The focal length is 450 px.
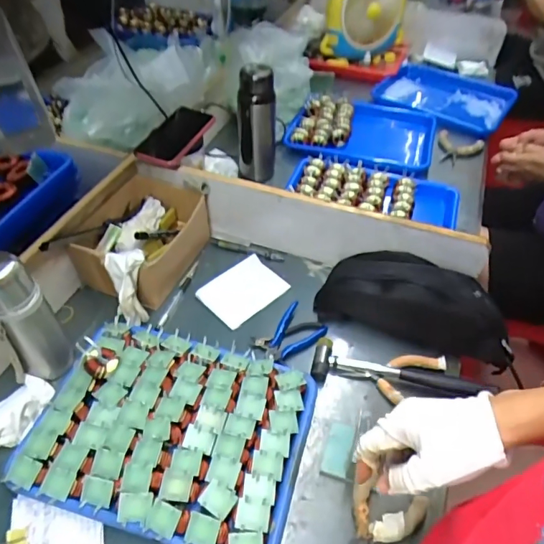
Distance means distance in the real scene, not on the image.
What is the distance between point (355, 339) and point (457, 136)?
73.8 centimetres

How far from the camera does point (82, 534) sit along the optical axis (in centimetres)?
51.2

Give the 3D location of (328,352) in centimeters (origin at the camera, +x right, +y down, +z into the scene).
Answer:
(8.2, 11.7, 65.6)

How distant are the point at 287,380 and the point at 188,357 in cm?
14.3

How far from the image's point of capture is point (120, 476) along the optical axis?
0.525 meters

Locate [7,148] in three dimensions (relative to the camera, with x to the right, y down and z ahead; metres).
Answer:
(-0.312, -0.145, 0.533)

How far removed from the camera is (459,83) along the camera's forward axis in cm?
135.6

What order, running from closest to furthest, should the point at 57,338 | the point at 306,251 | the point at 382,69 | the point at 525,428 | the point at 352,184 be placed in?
the point at 525,428 < the point at 57,338 < the point at 306,251 < the point at 352,184 < the point at 382,69

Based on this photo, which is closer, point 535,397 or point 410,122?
point 535,397

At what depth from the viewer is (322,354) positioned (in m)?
0.661

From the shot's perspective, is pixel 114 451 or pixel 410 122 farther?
pixel 410 122

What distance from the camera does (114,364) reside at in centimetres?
59.8

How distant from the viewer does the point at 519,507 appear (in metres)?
0.278

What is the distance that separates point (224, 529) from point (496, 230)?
905mm

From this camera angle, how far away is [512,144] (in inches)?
38.20

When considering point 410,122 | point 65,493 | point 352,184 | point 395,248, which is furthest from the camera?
point 410,122

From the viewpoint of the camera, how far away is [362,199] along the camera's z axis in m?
0.887

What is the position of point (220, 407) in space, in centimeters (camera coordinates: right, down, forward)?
(-6.5, 17.1, 57.1)

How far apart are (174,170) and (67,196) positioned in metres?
0.197

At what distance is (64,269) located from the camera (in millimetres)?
746

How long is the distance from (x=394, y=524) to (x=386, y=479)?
0.159 meters

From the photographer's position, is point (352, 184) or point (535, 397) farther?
point (352, 184)

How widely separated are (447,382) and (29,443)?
0.541 metres
